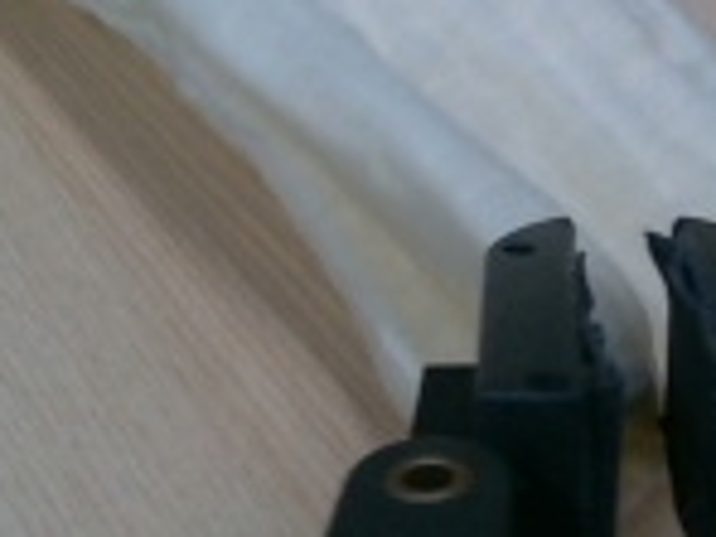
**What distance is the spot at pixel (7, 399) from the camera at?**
15.1 cm.

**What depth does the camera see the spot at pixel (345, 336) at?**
14.6 cm.

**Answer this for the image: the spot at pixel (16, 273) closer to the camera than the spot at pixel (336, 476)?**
No.

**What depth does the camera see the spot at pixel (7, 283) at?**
16.0 cm.

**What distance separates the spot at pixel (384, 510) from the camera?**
6.6 cm.

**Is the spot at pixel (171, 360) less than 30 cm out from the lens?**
Yes.

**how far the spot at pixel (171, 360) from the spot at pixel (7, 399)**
2.2 cm.

